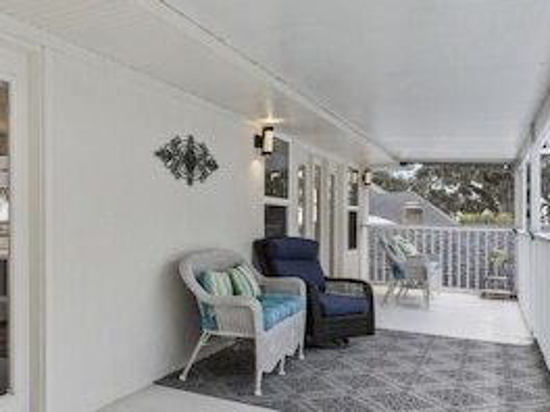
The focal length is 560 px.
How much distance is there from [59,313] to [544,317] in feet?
12.9

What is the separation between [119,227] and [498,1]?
7.75 ft

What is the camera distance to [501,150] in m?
9.25

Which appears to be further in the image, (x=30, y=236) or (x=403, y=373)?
(x=403, y=373)

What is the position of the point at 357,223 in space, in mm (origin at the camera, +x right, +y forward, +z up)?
(1295, 10275, -327)

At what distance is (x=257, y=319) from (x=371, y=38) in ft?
6.21

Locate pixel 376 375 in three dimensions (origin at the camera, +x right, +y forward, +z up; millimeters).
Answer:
(690, 4360, -1265)

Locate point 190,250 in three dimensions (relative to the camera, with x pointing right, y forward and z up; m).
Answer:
(-0.71, 4.43, -0.36)

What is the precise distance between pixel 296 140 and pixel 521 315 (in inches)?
135

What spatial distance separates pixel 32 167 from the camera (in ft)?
9.24

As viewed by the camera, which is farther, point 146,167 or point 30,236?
point 146,167

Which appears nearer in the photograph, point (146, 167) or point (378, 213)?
point (146, 167)

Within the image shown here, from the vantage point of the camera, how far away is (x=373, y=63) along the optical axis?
404 centimetres

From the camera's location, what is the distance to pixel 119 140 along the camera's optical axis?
351 cm

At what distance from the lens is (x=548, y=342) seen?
4.76 meters

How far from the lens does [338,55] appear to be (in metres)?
3.79

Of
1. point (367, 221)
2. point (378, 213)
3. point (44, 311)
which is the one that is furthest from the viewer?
point (378, 213)

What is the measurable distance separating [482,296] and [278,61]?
667cm

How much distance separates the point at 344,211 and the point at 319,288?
3654 millimetres

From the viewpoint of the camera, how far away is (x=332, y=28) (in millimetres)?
3240

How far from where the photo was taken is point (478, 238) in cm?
1038

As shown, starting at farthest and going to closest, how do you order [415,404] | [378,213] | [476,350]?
[378,213]
[476,350]
[415,404]

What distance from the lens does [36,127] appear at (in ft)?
9.20
